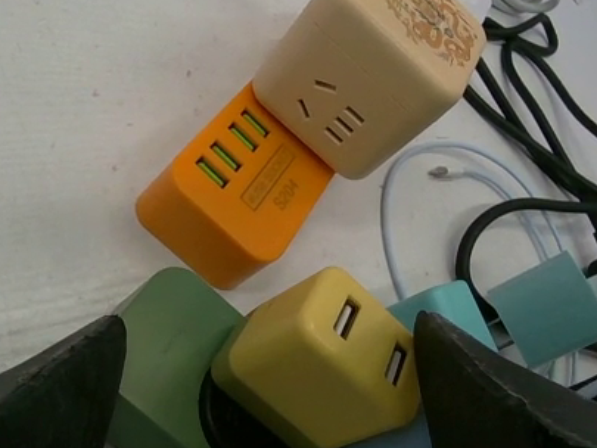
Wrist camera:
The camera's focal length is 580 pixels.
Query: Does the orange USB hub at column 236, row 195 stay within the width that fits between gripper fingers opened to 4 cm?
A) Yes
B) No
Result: B
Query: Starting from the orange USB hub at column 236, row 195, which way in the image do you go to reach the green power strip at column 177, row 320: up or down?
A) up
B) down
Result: B
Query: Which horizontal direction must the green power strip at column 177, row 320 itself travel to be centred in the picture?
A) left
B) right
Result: B
